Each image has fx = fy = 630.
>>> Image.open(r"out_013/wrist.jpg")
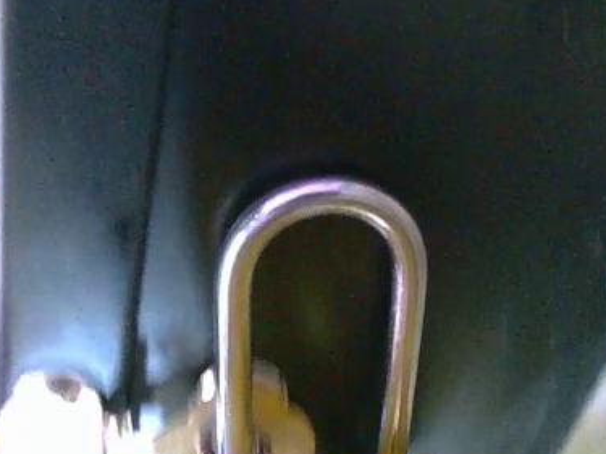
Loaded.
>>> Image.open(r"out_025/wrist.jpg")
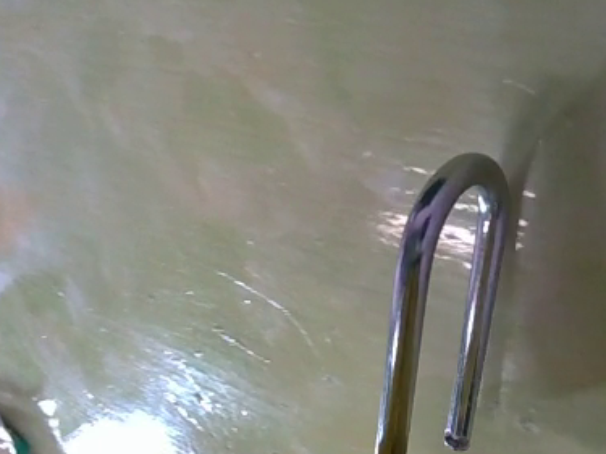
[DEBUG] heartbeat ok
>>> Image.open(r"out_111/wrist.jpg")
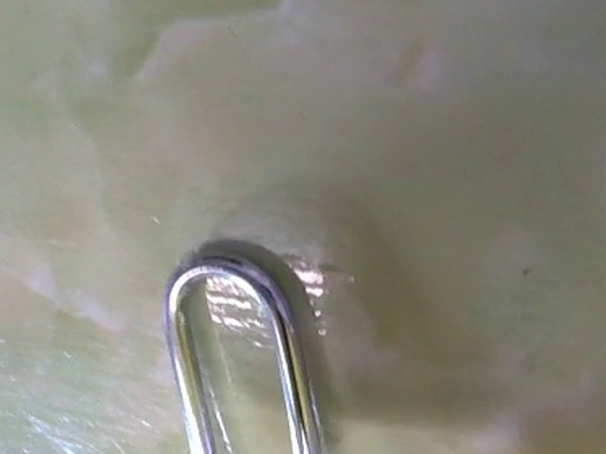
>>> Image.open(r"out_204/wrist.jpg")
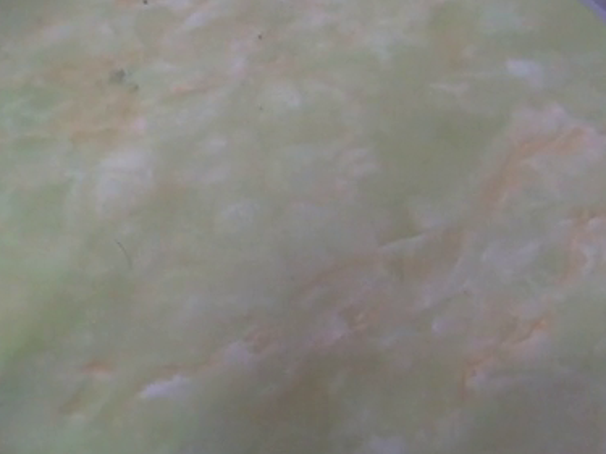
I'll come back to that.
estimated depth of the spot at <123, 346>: 20.1 cm
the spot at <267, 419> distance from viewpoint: 17.9 cm
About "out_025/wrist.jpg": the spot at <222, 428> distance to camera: 16.9 cm
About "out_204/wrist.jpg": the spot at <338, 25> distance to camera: 27.4 cm
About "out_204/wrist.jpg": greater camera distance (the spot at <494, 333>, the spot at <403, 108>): the spot at <403, 108>
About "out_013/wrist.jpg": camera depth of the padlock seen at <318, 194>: 6.7 cm
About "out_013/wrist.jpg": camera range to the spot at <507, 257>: 7.6 cm
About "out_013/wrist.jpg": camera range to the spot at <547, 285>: 8.0 cm
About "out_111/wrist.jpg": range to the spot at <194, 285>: 10.8 cm
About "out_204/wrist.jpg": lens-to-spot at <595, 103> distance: 22.5 cm
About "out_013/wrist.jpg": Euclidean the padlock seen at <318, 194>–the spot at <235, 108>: 1.2 cm
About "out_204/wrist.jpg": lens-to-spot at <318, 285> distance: 20.1 cm
